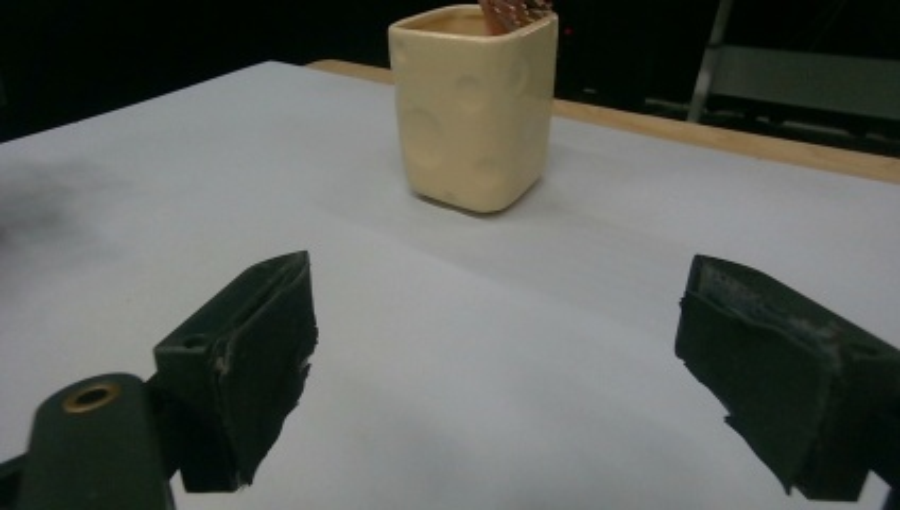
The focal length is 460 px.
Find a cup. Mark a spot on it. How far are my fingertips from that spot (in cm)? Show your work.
Where the fingertips would meet: at (485, 281), depth ≈ 11.2 cm
Cup: at (474, 105), depth ≈ 25.2 cm
Forward = object depth − fingertip depth = 25.2 − 11.2 = 14.0 cm
Right of the fingertips ≈ 0.5 cm
Down from the fingertips ≈ -8.8 cm
Distance = √(forward² + right² + down²) = √(14.0² + 0.5² + (-8.8)²) = 16.5 cm
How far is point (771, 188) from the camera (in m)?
0.312
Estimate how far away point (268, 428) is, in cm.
7.5
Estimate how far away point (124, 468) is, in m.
0.048
